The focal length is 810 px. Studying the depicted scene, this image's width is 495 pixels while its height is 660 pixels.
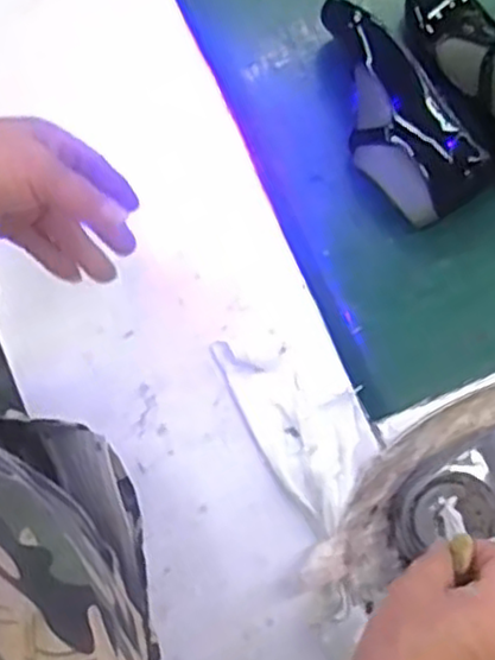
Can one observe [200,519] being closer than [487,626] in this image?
No

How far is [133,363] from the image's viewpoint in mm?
650

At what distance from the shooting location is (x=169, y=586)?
60.1 cm

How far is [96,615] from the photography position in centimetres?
31.8

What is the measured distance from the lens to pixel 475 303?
69.9 centimetres

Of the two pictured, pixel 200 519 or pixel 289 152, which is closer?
pixel 200 519

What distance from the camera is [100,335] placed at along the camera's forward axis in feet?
2.166

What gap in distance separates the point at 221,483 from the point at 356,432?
4.39 inches

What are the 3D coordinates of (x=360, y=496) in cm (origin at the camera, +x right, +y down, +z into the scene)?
(8.4, 12.5, 59.4)

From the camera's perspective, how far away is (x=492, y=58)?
69.6 cm

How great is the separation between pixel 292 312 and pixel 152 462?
16.3cm

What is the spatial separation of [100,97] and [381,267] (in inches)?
11.24

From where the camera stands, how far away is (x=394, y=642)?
0.417 metres

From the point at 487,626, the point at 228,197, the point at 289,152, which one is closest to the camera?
the point at 487,626

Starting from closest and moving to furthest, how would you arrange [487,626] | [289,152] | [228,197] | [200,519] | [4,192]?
[487,626] → [4,192] → [200,519] → [228,197] → [289,152]

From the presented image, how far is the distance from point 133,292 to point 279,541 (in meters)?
0.234

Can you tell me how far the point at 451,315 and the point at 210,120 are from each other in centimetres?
26.4

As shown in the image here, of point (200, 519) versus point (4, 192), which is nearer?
point (4, 192)

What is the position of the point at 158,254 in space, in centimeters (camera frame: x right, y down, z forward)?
(-7.2, -6.1, 67.5)

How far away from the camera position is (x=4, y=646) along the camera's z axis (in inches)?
10.89

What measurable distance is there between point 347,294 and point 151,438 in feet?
0.698

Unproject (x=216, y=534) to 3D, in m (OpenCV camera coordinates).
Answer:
(-0.023, 0.157, 0.611)

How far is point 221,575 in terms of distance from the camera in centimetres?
60.3
